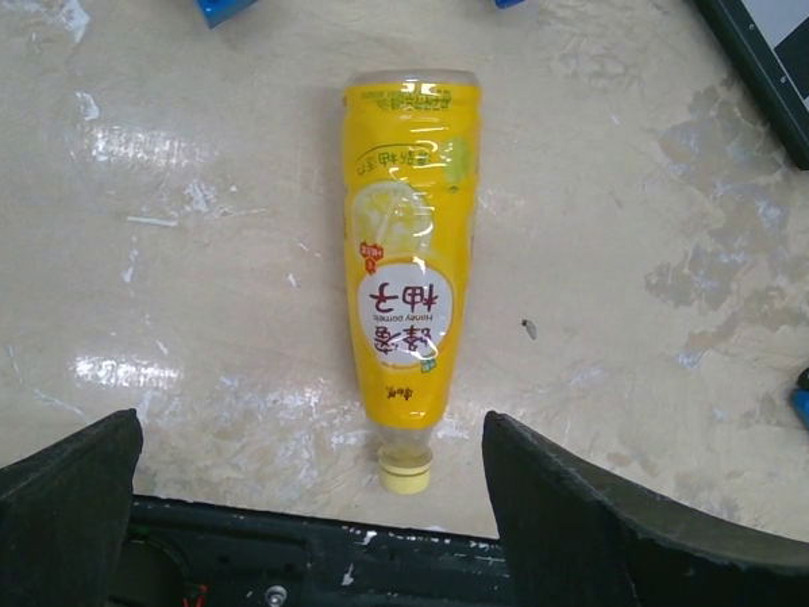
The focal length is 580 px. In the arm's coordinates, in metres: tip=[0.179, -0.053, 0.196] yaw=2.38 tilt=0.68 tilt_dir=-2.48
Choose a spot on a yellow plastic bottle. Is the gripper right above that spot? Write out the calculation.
Yellow plastic bottle: pixel (411, 258)
Going straight down, the gripper lands at: (287, 315)
Offset right in the image ≈ 0.055 m
Offset up in the image ≈ 0.035 m
Image right, in the arm's axes = (cos(yaw), sin(yaw)) = (cos(2.38), sin(2.38)) = (-0.724, 0.690)
Image up, in the arm's axes = (-sin(yaw), cos(yaw)) = (-0.690, -0.724)
Move = offset right × image right + offset up × image up = 0.055 × (-0.724, 0.690) + 0.035 × (-0.690, -0.724) = (-0.064, 0.013) m
New position = tip + move = (0.179, -0.053) + (-0.064, 0.013) = (0.115, -0.040) m
Distance to move = √((-0.064)² + 0.013²) = 0.065 m
Lined up (within 0.02 m)? 0.065 ≥ 0.02, so no
